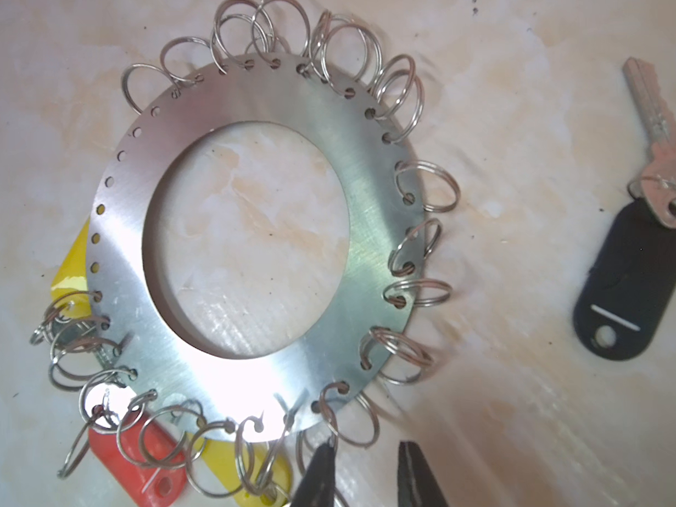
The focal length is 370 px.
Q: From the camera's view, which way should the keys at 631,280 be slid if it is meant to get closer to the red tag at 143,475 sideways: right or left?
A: left
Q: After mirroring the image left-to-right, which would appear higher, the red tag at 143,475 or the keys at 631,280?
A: the keys
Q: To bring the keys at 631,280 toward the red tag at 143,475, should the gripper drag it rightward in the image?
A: no
